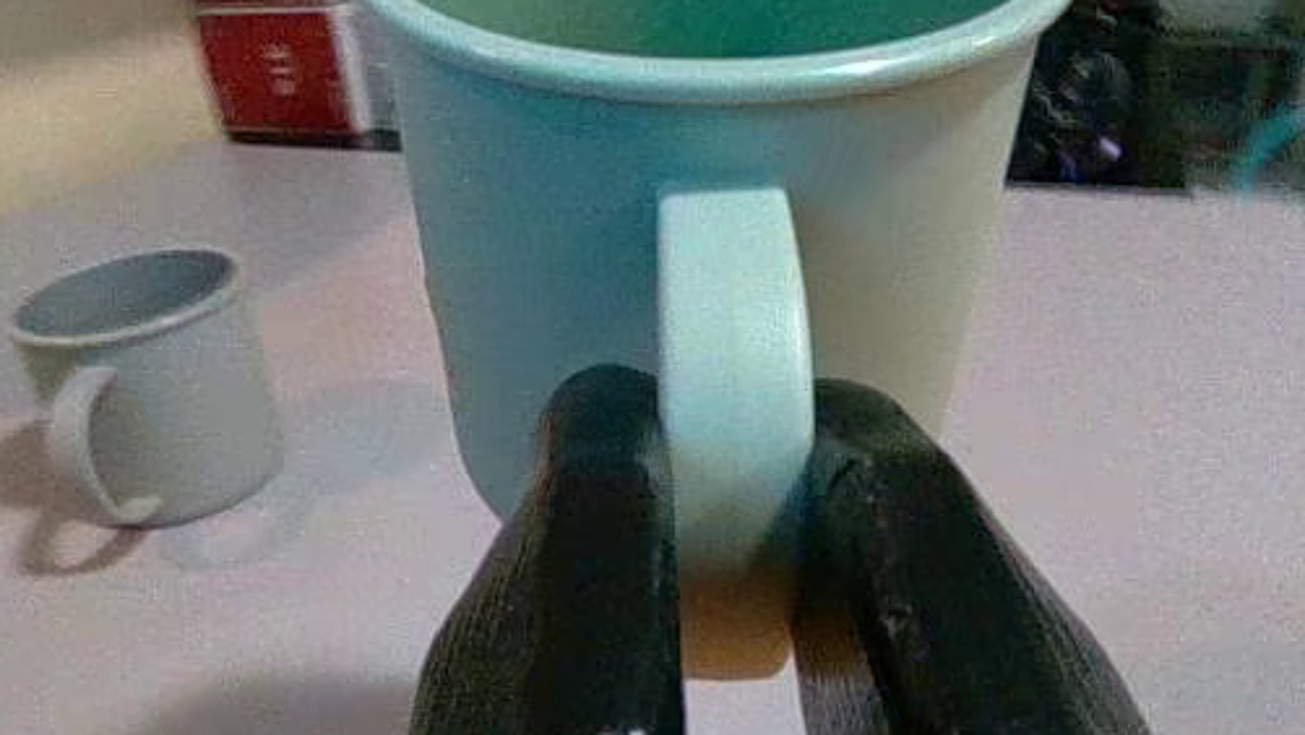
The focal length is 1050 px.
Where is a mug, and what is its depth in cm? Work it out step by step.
Position in the image: (136, 347)
Endpoints: (47, 417), (261, 360)
Apparent size = sqrt((261 - 47)**2 + (417 - 360)**2) = 221 px
Real size ~ 7.7 cm
Distance from the camera = focal length * real size / apparent size = 1050 * 7.7 / 221 = 36.6 cm
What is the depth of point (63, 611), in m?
0.332
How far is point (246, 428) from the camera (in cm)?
37.8
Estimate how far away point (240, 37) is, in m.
0.853
